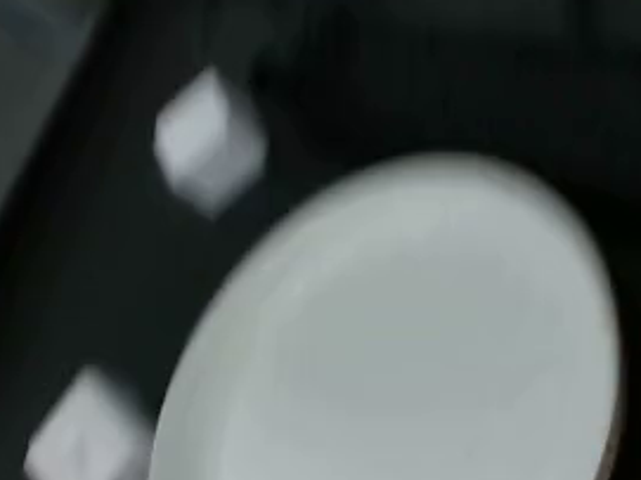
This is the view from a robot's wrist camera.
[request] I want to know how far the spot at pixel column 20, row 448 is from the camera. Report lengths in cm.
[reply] 60.2
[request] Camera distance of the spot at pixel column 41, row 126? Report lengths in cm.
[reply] 70.9
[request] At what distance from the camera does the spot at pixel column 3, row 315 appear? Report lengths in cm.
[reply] 65.5
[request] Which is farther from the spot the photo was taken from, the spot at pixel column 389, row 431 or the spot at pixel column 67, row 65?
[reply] spot at pixel column 67, row 65
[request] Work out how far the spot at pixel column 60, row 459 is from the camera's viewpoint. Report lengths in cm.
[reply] 53.5
